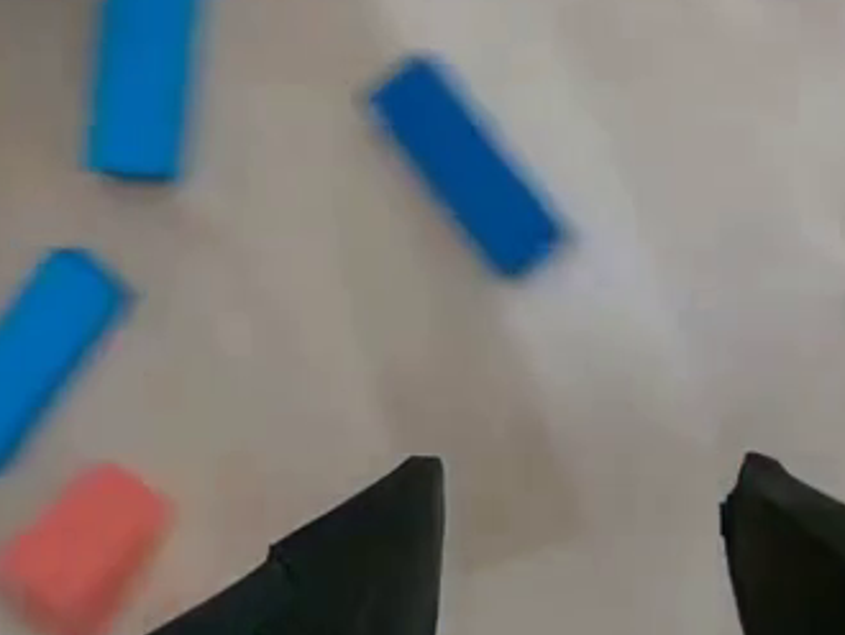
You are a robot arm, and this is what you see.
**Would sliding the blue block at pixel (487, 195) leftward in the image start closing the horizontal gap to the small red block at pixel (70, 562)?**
yes

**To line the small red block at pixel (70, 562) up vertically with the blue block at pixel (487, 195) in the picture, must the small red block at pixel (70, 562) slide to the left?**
no

